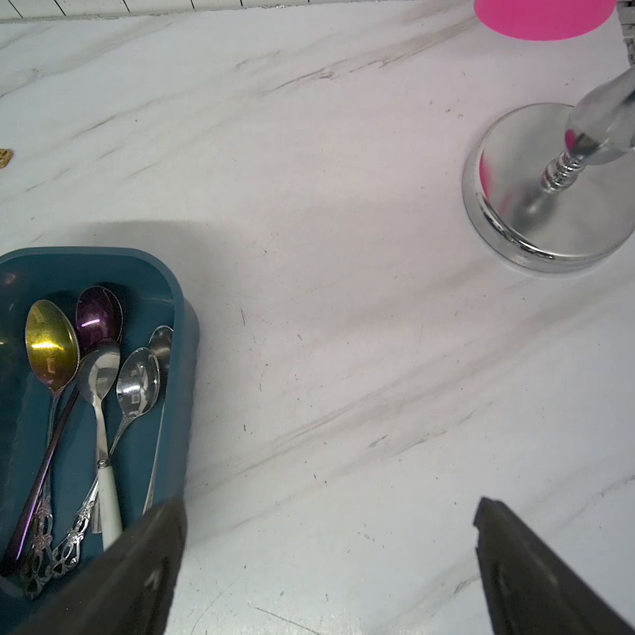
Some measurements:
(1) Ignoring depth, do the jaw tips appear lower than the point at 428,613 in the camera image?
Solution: No.
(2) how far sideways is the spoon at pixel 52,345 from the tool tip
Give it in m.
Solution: Just about 0.218 metres left.
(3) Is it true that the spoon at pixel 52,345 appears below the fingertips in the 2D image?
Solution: No.
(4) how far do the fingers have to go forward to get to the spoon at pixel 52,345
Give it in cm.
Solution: Approximately 17.5 centimetres.
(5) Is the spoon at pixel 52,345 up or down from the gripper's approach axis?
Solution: The gripper should go down.
